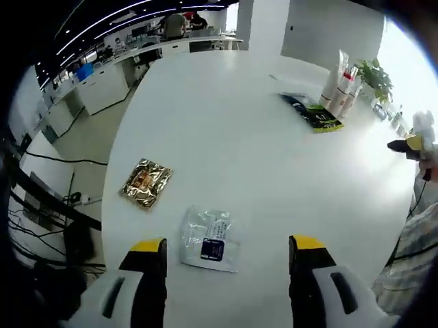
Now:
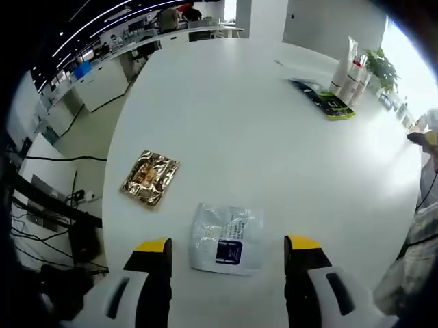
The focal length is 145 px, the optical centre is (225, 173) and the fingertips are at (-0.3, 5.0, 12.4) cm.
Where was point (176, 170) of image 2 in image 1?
[170, 177]
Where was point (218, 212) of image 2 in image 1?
[204, 215]
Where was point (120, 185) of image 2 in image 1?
[119, 188]
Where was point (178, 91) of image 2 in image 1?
[176, 103]
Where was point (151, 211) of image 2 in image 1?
[146, 212]
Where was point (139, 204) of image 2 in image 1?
[136, 206]
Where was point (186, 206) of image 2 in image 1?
[178, 209]
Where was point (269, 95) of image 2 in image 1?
[260, 109]
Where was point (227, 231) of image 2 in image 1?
[211, 231]
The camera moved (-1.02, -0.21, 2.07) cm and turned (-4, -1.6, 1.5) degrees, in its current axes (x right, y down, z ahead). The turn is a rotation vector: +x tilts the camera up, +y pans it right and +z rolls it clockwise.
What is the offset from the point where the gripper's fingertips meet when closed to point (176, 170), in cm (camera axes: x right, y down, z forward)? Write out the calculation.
Match in image 1: (170, 177)
Lens distortion: small
Without the rotation = (170, 177) rotated by (4, 1.6, -1.5) degrees = (175, 168)
Disparity in y = 168 - 170 = -2 px, too small to triangulate
Depth by eye ≈ 15.6 cm
Right of the camera = (x - centre x) · depth / focal length = (176 - 225) · 15.6 / 145 = -5.3 cm
Down from the camera = (y - centre y) · depth / focal length = (170 - 173) · 15.6 / 145 = -0.3 cm
From the fingertips = (right, down, depth) - fingertips = (-5.3, -0.3, 15.6) - (-0.3, 5.0, 12.4) = (-5.0, -5.3, 3.2) cm
Is that point where the fingertips would close? no
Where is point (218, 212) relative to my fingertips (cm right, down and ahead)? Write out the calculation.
Match in image 1: (204, 215)
Lens distortion: small
Without the rotation = (204, 215) rotated by (4, 1.6, -1.5) degrees = (209, 205)
Disparity in x = 209 - 218 = -9 px, too small to triangulate
Depth by eye ≈ 13.4 cm
Right of the camera ≈ -0.6 cm
Down from the camera ≈ 3.8 cm
From the fingertips = (right, down, depth) - fingertips = (-0.6, 3.8, 13.4) - (-0.3, 5.0, 12.4) = (-0.3, -1.2, 1.0) cm
Is that point where the fingertips would close? maybe
